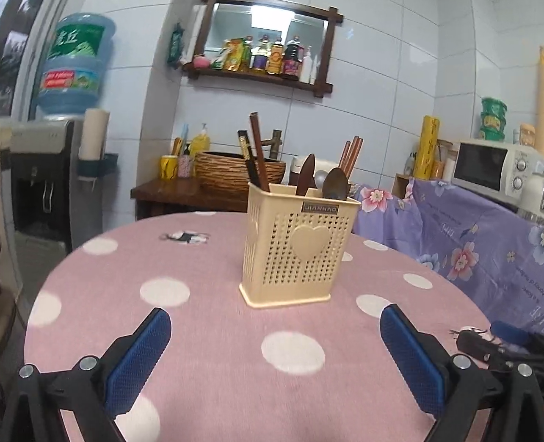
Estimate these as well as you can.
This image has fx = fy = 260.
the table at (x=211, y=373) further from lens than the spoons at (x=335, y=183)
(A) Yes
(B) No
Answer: B
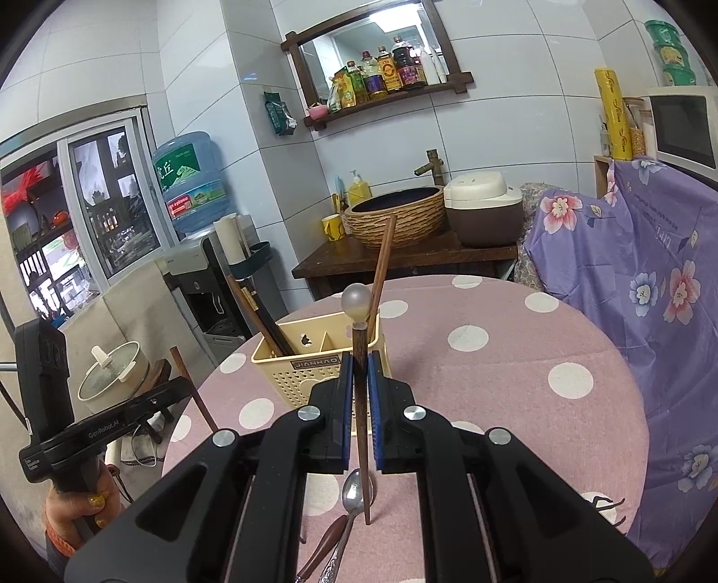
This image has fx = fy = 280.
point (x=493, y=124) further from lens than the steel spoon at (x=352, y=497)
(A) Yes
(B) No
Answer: A
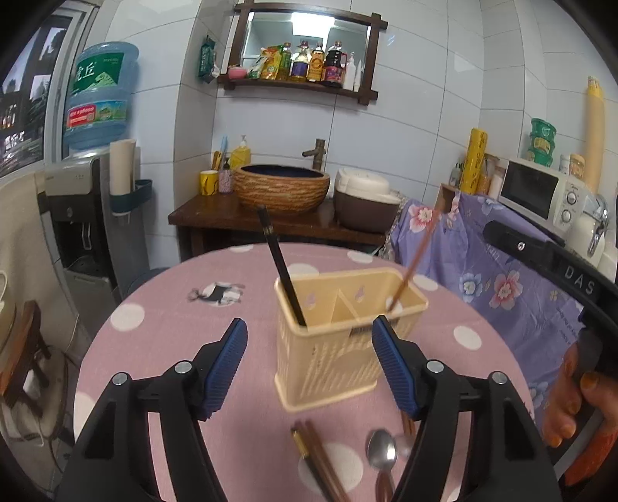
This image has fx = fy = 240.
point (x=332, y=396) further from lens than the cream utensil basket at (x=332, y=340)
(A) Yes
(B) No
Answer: A
